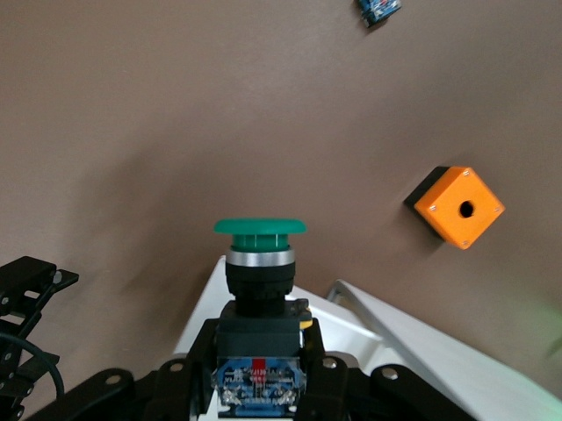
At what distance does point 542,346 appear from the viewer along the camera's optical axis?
0.542 metres

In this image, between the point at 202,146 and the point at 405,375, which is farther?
the point at 202,146

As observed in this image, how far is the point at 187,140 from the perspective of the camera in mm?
412

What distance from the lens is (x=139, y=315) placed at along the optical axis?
17.31 inches

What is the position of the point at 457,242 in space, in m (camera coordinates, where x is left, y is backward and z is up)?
(-0.216, -0.419, -0.038)

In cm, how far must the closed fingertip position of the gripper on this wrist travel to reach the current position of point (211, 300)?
21.4

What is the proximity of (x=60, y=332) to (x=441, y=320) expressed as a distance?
1.727ft

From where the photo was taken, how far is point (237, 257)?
130 mm

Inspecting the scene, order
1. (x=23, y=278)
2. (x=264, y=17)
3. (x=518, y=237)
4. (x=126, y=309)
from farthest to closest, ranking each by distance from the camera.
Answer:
(x=518, y=237) > (x=126, y=309) > (x=264, y=17) > (x=23, y=278)

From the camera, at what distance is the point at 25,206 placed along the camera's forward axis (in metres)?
0.399

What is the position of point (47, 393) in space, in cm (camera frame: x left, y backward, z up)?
(30.7, -44.0, -23.7)

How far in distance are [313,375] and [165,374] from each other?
0.161 ft

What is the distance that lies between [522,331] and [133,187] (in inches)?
24.07

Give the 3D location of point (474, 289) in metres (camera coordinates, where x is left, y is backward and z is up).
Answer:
(-0.287, -0.505, -0.117)

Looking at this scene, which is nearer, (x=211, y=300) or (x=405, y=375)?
(x=405, y=375)

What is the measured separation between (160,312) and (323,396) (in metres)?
0.398

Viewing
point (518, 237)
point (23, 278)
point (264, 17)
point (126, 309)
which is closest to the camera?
point (23, 278)

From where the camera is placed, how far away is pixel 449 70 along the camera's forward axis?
44.3 cm

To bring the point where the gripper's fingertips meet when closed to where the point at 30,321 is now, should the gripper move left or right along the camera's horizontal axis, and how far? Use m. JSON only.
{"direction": "left", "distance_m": 0.237}

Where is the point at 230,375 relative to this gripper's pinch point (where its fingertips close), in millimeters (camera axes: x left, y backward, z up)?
(9, 36, -2)

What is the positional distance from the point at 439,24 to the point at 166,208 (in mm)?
418

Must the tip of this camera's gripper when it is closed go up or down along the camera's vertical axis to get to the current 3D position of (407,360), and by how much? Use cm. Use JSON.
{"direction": "down", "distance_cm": 6.3}

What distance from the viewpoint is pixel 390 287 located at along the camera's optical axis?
483mm

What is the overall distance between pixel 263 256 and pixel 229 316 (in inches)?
1.09

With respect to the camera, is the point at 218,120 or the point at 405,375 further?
the point at 218,120

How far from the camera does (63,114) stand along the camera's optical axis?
388mm

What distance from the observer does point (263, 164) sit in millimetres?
430
